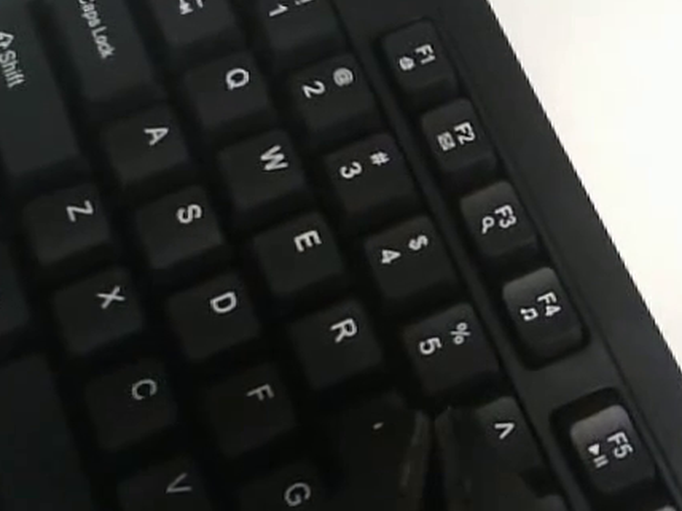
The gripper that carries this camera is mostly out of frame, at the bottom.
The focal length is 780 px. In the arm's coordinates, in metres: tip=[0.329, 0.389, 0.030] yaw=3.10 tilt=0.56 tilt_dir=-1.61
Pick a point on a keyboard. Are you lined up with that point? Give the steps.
Keyboard: at (254, 204)
Going straight down, the gripper lands at: (427, 497)
Error right in the picture ≈ -0.034 m
Error up in the picture ≈ 0.054 m
Picture right, in the arm's axes = (cos(yaw), sin(yaw)) = (cos(3.10), sin(3.10)) = (-0.999, 0.042)
Picture up, in the arm's axes = (-sin(yaw), cos(yaw)) = (-0.042, -0.999)
Move = error right × picture right + error up × picture up = -0.034 × (-0.999, 0.042) + 0.054 × (-0.042, -0.999) = (0.032, -0.055) m
Target = tip + move = (0.329, 0.389) + (0.032, -0.055) = (0.361, 0.334) m
Length of the move = √(0.032² + (-0.055)²) = 0.064 m
Lined up (within 0.02 m)? 0.064 ≥ 0.02, so no
